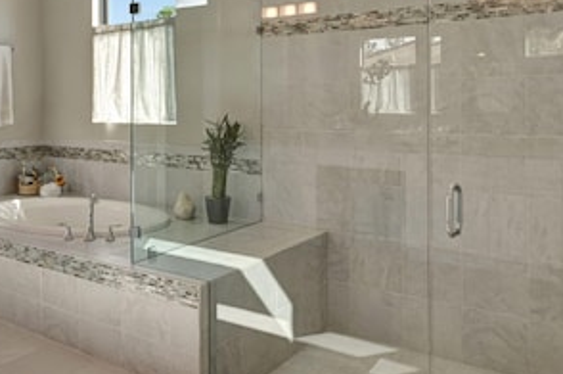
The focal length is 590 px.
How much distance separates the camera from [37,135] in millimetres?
4519

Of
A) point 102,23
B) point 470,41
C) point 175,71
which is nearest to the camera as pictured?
point 470,41

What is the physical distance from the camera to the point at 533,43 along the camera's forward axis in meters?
2.50

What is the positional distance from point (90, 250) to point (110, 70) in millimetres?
1676

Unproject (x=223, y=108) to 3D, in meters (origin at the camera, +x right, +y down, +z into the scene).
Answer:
(-0.33, -0.44, 3.20)

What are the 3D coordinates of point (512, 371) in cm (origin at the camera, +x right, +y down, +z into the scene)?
(88, 70, 263)

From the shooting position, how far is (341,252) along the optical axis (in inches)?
116

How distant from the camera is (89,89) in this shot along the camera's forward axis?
168 inches

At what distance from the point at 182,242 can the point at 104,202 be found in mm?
1289

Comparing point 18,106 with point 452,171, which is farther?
point 18,106

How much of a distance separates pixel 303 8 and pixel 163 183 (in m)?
1.18

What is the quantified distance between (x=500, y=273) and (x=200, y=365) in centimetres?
128

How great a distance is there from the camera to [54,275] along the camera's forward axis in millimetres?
2897

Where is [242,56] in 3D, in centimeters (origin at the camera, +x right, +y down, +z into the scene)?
(-22, -71, 313)

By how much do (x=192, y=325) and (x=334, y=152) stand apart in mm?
1078

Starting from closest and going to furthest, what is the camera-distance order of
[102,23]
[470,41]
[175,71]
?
[470,41], [175,71], [102,23]

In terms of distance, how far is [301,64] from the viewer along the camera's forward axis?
3001 millimetres

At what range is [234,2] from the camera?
3096 mm

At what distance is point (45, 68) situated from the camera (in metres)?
4.50

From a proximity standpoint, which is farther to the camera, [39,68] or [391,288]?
[39,68]

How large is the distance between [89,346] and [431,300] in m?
1.57

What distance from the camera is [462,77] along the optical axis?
258 centimetres
